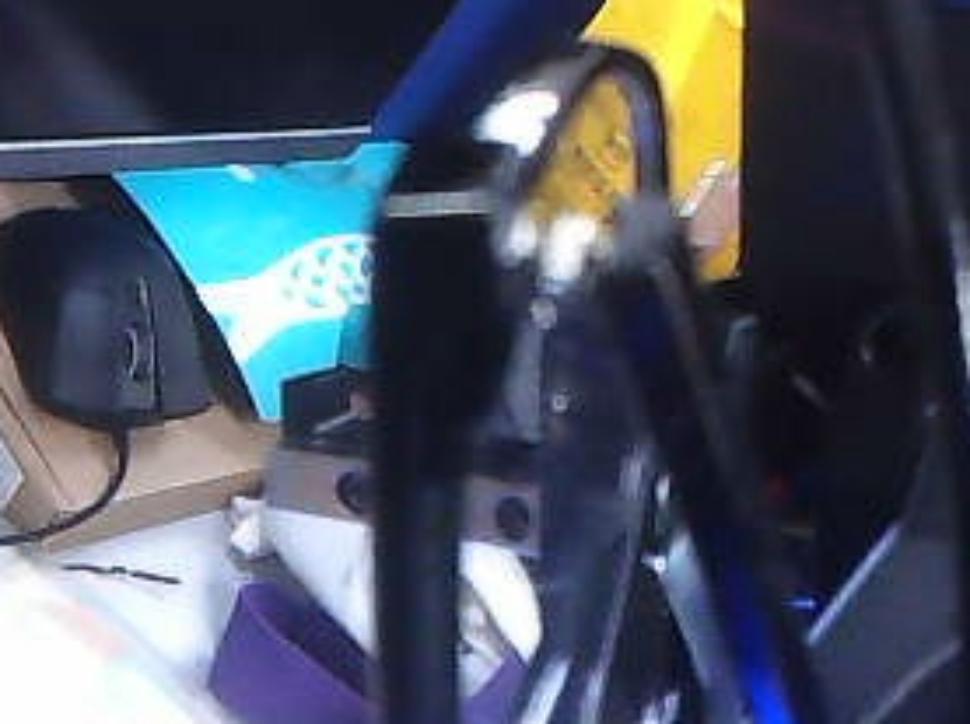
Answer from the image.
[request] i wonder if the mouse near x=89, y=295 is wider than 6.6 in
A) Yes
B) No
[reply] B
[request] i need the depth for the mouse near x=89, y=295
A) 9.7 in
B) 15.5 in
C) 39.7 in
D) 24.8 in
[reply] D
